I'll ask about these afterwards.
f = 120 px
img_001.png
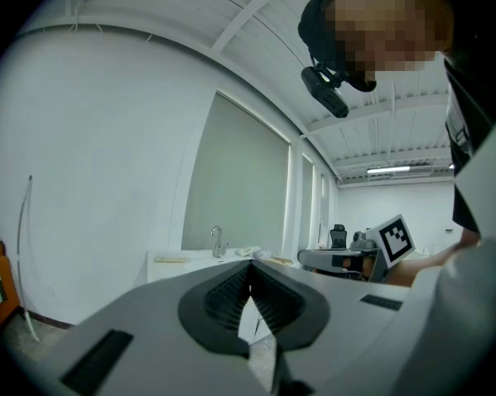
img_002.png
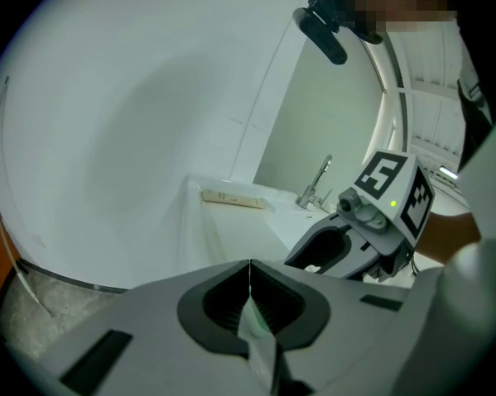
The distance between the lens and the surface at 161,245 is 0.41 metres.
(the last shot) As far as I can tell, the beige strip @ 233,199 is 0.37 metres from the camera.
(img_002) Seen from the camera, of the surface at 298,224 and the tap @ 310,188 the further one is the tap @ 310,188.
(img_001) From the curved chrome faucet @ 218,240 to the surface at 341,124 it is 2.41 metres.
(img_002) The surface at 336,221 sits 0.15 metres from the camera.
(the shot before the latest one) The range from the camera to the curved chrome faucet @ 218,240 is 0.95 metres.
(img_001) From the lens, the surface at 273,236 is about 1.78 metres away.
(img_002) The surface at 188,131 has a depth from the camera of 0.31 metres.
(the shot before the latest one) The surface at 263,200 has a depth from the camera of 1.66 metres.
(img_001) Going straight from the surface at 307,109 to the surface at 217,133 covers 1.54 metres.
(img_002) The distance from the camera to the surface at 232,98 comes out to 0.31 metres.
